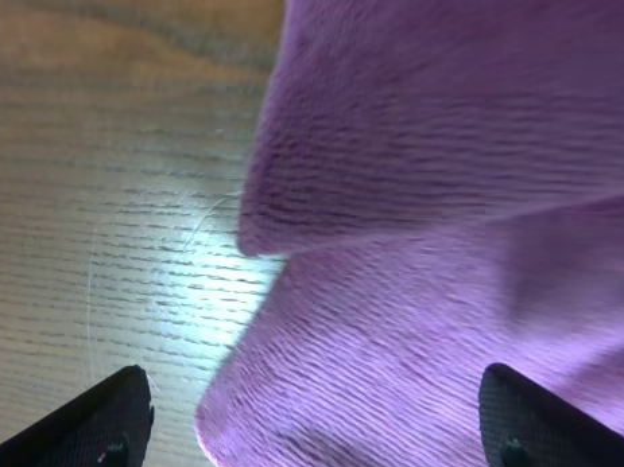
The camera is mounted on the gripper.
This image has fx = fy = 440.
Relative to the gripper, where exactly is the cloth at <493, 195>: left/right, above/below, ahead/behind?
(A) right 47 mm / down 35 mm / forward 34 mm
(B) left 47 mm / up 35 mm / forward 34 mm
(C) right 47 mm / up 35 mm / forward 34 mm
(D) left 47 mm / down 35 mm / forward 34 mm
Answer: (C) right 47 mm / up 35 mm / forward 34 mm
